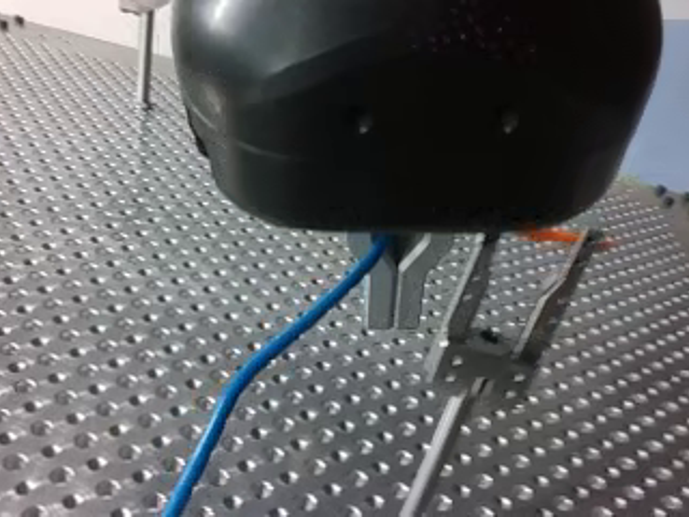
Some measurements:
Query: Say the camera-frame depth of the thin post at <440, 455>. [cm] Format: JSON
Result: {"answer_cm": 22.4}
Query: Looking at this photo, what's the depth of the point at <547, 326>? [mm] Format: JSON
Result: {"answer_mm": 193}
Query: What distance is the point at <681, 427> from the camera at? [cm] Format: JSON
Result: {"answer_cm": 38.3}
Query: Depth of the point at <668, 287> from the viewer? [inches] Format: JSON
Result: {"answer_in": 20.9}
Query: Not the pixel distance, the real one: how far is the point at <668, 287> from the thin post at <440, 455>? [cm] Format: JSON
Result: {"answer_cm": 38.6}
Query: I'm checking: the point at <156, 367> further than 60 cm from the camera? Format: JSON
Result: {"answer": false}
